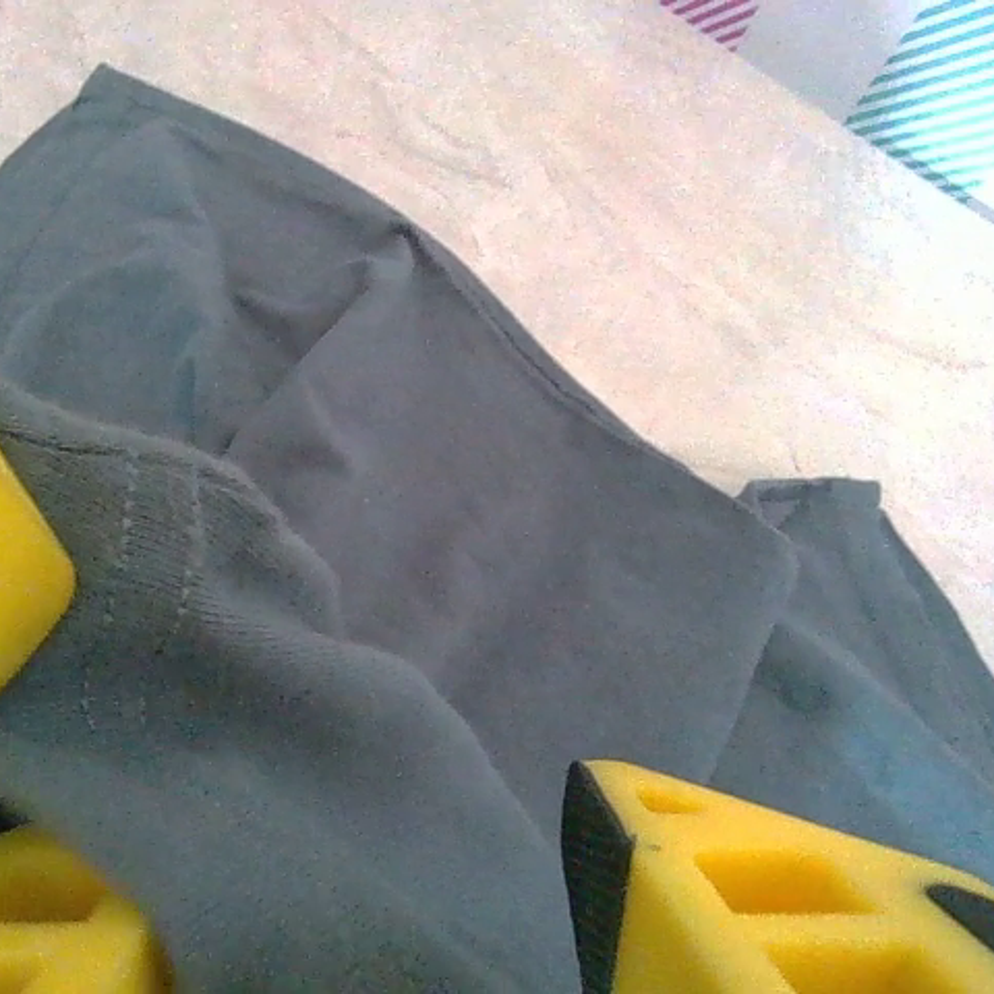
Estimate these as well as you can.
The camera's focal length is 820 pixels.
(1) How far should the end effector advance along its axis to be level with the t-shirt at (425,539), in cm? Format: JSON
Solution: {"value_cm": 16.1}
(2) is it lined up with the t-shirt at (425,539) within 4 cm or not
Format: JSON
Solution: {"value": false}
